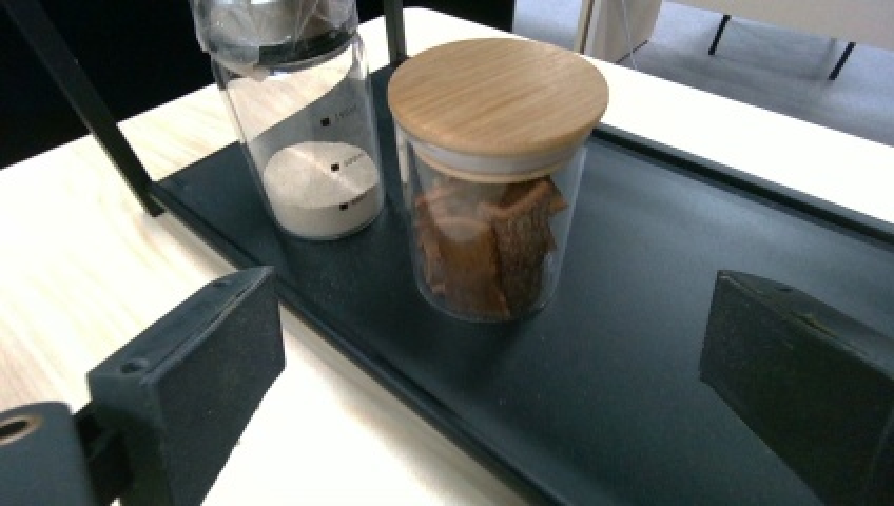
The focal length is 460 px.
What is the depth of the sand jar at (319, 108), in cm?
18.1
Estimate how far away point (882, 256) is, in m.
0.20
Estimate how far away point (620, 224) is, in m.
0.22
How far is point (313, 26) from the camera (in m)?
0.15
